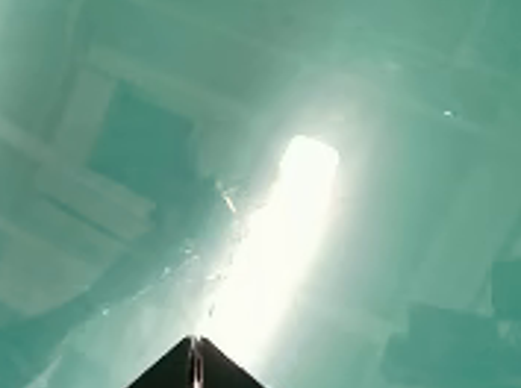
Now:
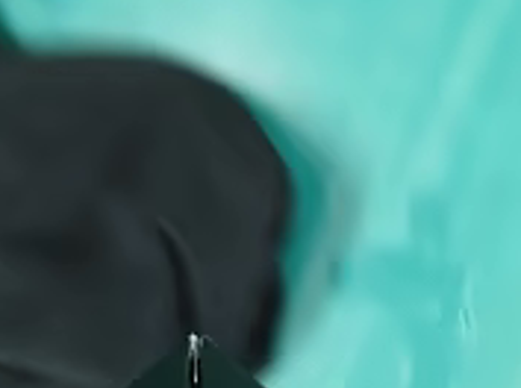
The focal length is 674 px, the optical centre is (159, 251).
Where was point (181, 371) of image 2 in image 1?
on the gripper
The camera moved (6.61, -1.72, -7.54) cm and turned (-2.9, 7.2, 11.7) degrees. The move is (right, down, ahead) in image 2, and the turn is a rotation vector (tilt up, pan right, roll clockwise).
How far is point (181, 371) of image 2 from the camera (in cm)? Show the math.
Match in image 1: it moves with the camera, so can't triangulate
Estimated depth ≈ 14.1 cm
